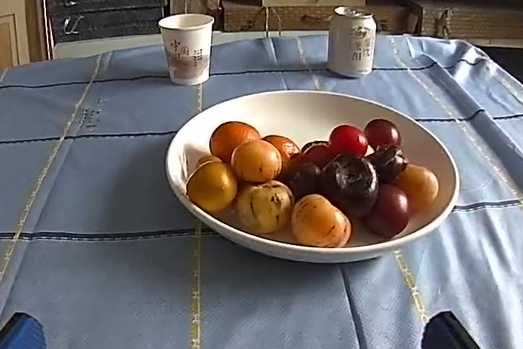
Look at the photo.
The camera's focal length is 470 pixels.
Counting pixel rows from the top of the image, which of the paper cup or the yellow fruit seen at [211, 187] has the higher row index? -> the yellow fruit
If a sonar at the camera pinged, whose echo would come back last, the paper cup or the yellow fruit seen at [211, 187]? -> the paper cup
